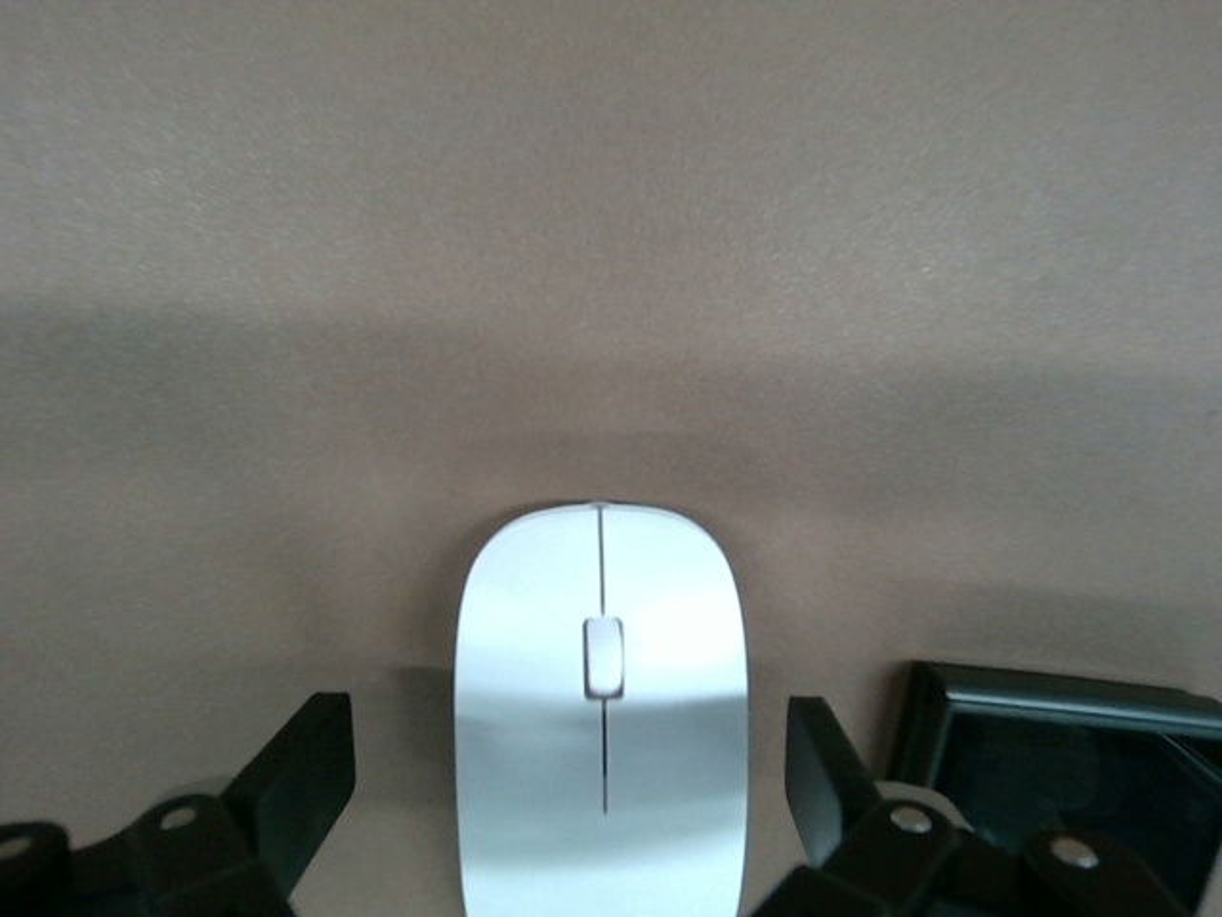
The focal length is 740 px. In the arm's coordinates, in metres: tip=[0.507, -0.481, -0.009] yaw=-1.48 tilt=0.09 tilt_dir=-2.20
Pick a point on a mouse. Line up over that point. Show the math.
Mouse: pixel (600, 738)
Spot straight below the gripper: (570, 746)
Gap right in the image ≈ 0.006 m
Gap up in the image ≈ 0.018 m
Image right, in the arm's axes = (cos(yaw), sin(yaw)) = (cos(-1.48), sin(-1.48)) = (0.091, -0.996)
Image up, in the arm's axes = (-sin(yaw), cos(yaw)) = (0.996, 0.091)
Move = gap right × image right + gap up × image up = 0.006 × (0.091, -0.996) + 0.018 × (0.996, 0.091) = (0.018, -0.004) m
Target = tip + move = (0.507, -0.481) + (0.018, -0.004) = (0.525, -0.485) m
Length of the move = √(0.018² + (-0.004)²) = 0.018 m
Lined up to begin with (within 0.02 m)? 0.018 < 0.02, so yes
